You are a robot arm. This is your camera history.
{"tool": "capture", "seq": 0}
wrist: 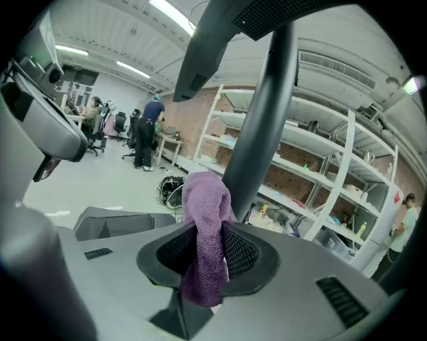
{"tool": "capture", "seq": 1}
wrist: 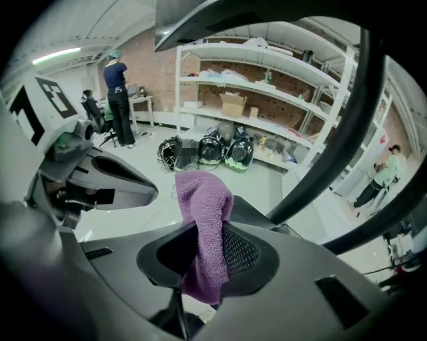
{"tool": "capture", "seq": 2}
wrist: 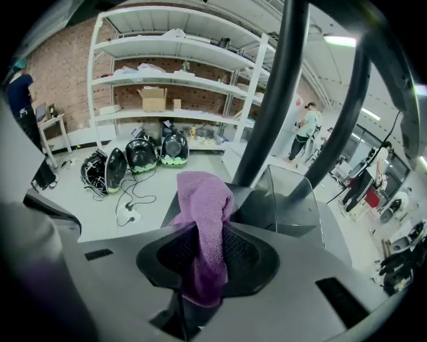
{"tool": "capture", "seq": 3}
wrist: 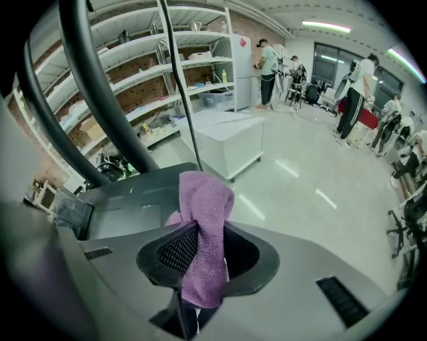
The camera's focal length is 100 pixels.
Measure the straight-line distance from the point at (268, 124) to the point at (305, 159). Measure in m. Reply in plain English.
Straight-line distance, the point at (268, 124) to the point at (305, 159): 0.90 m.
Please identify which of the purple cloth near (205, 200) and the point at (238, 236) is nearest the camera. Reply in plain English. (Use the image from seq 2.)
Comparing the purple cloth near (205, 200) with the point at (238, 236), the nearer to the camera is the point at (238, 236).
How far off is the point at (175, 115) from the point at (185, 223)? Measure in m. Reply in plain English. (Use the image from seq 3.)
The distance from the point at (185, 223) to the point at (175, 115) is 2.17 m.
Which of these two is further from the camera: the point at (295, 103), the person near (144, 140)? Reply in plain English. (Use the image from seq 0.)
Of the point at (295, 103) and the person near (144, 140), the one with the larger depth is the person near (144, 140).
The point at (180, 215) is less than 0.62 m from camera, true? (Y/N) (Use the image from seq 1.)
N
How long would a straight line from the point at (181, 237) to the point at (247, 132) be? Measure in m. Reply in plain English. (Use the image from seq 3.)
From the point at (181, 237) to the point at (247, 132) it is 0.77 m.
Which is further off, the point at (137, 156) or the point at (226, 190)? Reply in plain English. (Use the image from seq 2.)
Of the pair the point at (137, 156) and the point at (226, 190), the one farther out is the point at (137, 156).
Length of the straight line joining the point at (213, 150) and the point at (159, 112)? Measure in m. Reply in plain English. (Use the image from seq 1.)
From the point at (213, 150) to the point at (159, 112) it is 2.03 m.
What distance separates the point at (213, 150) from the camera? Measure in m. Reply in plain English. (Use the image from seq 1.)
Seen from the camera, the point at (213, 150) lies at a depth of 1.14 m.
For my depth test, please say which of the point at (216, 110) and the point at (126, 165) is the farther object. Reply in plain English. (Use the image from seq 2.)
Of the point at (216, 110) and the point at (126, 165), the one sitting further away is the point at (216, 110).
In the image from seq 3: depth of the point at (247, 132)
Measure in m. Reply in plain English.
Seen from the camera, the point at (247, 132) lies at a depth of 0.69 m.
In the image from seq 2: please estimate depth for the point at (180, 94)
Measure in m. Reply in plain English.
The depth of the point at (180, 94) is 1.40 m.
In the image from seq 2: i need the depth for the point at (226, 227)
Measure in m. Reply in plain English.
The camera is separated from the point at (226, 227) by 0.09 m.
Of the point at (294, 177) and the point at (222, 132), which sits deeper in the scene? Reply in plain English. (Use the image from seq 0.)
Out of the point at (294, 177) and the point at (222, 132), the one further from the camera is the point at (222, 132).
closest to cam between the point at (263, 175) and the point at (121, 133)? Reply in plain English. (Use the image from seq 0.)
In the comparison between the point at (263, 175) and the point at (121, 133), the closer to the camera is the point at (263, 175).
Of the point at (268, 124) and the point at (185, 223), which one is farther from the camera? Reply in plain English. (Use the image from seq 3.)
Measured from the camera, the farther of the point at (185, 223) and the point at (268, 124) is the point at (268, 124).
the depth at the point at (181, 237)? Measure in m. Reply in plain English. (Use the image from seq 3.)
The z-distance from the camera to the point at (181, 237) is 0.07 m.
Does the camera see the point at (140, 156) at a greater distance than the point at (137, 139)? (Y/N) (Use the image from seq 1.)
N
